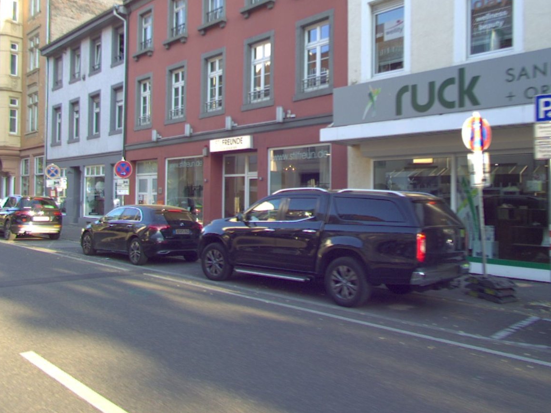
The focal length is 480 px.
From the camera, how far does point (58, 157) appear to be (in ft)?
85.2

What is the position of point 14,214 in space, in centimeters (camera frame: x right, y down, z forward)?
(-934, 27, 1711)

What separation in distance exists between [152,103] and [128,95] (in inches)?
84.7

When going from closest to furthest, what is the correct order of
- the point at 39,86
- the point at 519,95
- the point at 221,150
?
the point at 519,95, the point at 221,150, the point at 39,86

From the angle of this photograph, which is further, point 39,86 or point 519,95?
point 39,86

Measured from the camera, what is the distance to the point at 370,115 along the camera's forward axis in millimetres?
10360

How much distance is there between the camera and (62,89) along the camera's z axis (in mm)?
25690

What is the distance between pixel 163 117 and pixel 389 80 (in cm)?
1096

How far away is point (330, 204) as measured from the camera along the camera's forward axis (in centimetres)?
770

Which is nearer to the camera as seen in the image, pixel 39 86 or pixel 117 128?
pixel 117 128

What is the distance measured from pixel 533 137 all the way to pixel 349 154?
4470 millimetres

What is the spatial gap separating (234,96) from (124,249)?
631cm

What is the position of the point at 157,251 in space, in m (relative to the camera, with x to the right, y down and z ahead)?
(-2.76, 1.03, 11.24)

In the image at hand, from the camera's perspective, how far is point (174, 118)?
18.3 metres

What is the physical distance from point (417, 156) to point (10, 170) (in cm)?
2821

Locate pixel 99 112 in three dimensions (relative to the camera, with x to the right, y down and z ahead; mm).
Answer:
(-8358, -4333, 22497)

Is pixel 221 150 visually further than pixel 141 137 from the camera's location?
No

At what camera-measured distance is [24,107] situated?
98.4ft

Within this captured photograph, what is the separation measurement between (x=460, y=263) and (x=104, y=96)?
63.3 ft

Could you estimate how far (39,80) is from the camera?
27988 millimetres

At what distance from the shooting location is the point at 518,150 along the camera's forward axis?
9.33 metres

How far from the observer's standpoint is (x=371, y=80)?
11712 mm

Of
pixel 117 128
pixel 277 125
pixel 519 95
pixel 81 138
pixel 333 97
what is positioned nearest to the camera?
pixel 519 95
